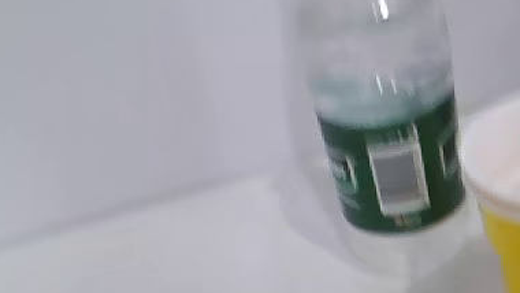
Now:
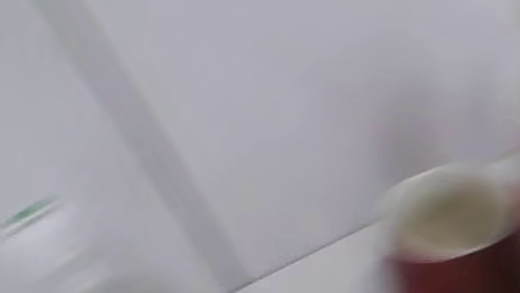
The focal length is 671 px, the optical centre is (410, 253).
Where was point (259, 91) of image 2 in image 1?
out of view
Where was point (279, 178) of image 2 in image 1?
out of view
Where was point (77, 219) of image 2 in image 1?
out of view
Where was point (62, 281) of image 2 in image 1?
out of view
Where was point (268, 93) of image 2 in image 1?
out of view
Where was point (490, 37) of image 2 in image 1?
out of view
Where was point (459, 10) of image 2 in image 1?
out of view
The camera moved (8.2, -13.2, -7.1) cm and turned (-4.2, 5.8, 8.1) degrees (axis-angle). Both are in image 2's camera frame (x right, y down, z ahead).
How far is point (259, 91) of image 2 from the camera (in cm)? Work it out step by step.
In image 1: out of view, so can't triangulate
Depth ≈ 40.9 cm
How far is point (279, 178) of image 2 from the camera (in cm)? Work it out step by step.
In image 1: out of view, so can't triangulate
Depth ≈ 44.9 cm
